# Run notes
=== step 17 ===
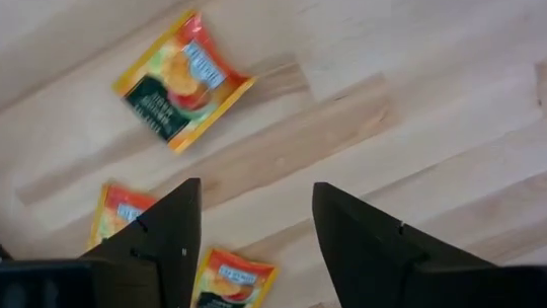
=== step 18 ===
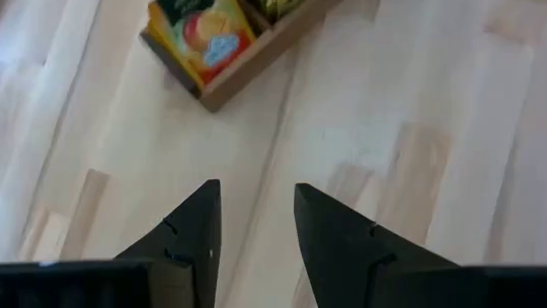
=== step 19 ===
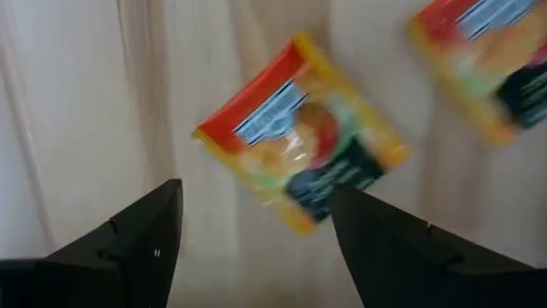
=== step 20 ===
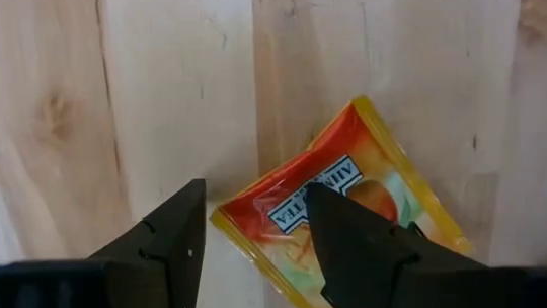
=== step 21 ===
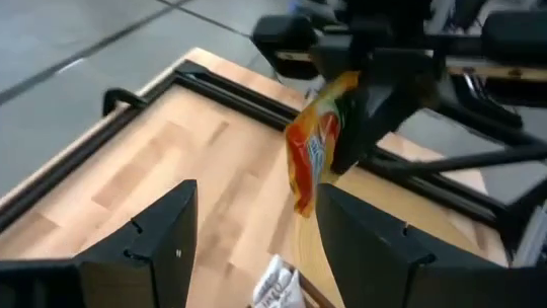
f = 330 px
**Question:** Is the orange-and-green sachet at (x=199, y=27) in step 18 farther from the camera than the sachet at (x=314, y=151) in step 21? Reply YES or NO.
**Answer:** YES

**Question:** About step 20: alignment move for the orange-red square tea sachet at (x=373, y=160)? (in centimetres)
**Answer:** 3.7 to the right, then 1.1 up

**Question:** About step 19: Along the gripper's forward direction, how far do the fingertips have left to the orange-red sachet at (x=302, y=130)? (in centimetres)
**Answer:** 4.0

